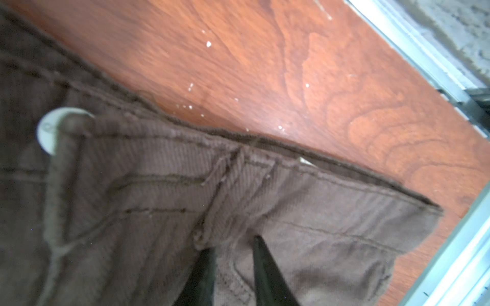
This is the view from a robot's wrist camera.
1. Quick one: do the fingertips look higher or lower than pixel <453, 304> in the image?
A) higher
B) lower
A
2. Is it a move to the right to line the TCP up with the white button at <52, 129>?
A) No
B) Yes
A
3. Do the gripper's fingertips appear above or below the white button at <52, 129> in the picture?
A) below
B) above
A
